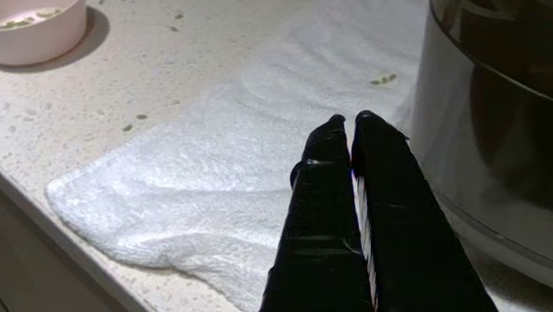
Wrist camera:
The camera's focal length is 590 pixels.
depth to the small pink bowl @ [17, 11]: 60 centimeters
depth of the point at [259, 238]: 37 centimeters
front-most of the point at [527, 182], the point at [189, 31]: the point at [527, 182]
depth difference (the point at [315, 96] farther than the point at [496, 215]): 20 centimeters
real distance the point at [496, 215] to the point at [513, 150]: 4 centimeters
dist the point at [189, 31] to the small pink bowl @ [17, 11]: 18 centimeters
